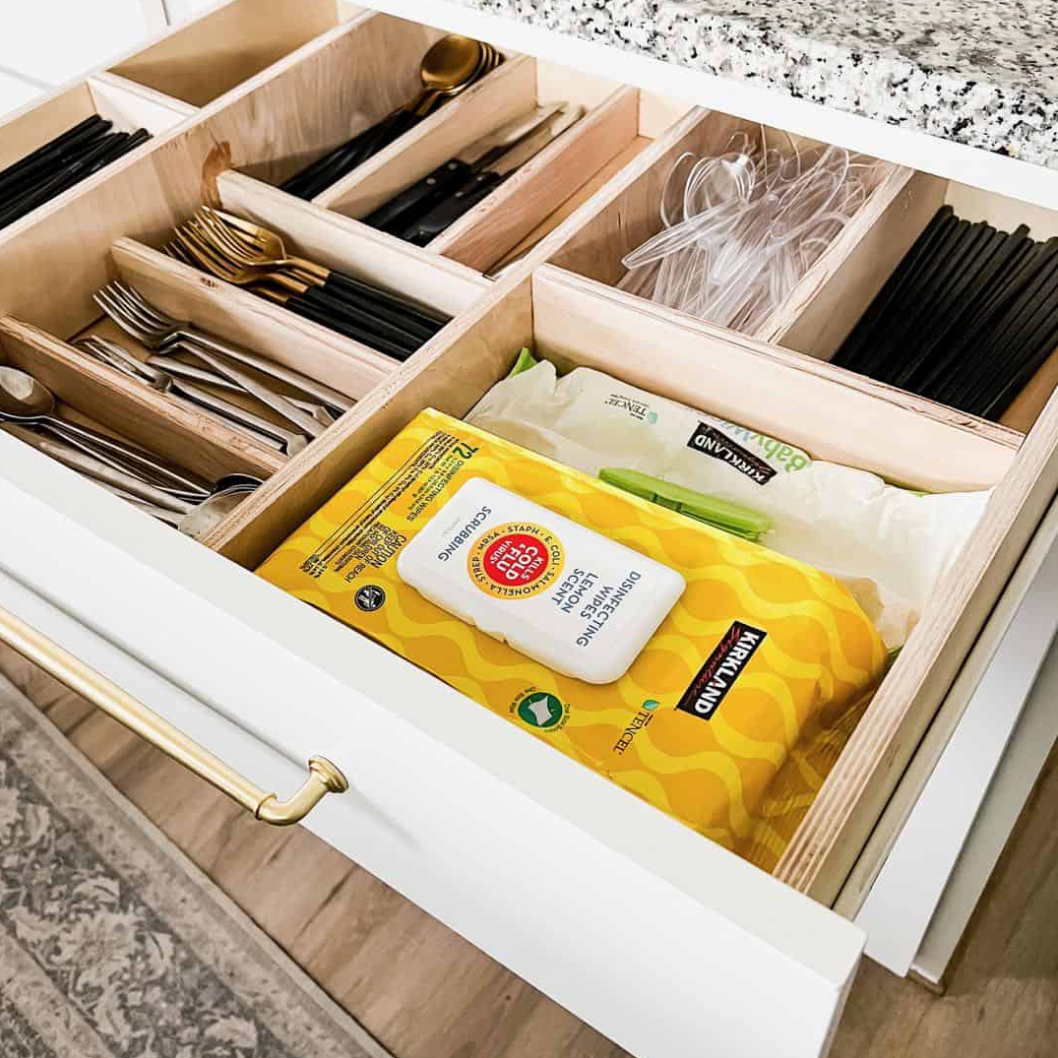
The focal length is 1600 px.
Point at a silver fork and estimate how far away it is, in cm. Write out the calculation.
Location: (220, 347)
Endpoints: (101, 293), (349, 407)
Apparent span = sqrt((349 - 101)^2 + (407 - 293)^2) = 273 px
Actual span ≈ 15.5 cm
Distance from the camera = focal length * actual span / apparent span = 1600 * 15.5 / 273 = 90.8 cm
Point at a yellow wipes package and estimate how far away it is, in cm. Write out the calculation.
Location: (591, 618)
Endpoints: (326, 505), (832, 722)
Apparent span = sqrt((832 - 326)^2 + (722 - 505)^2) = 551 px
Actual span ≈ 23.5 cm
Distance from the camera = focal length * actual span / apparent span = 1600 * 23.5 / 551 = 68.2 cm
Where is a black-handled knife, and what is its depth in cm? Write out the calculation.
Location: (457, 171)
Endpoints: (369, 226), (562, 103)
Apparent span = sqrt((562 - 369)^2 + (226 - 103)^2) = 229 px
Actual span ≈ 14.3 cm
Distance from the camera = focal length * actual span / apparent span = 1600 * 14.3 / 229 = 99.9 cm
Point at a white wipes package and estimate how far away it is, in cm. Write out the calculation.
Location: (751, 478)
Endpoints: (491, 388), (945, 563)
Apparent span = sqrt((945 - 491)^2 + (563 - 388)^2) = 487 px
Actual span ≈ 23.7 cm
Distance from the camera = focal length * actual span / apparent span = 1600 * 23.7 / 487 = 77.9 cm
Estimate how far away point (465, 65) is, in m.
1.064
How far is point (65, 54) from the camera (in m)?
1.083
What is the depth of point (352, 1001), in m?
1.033
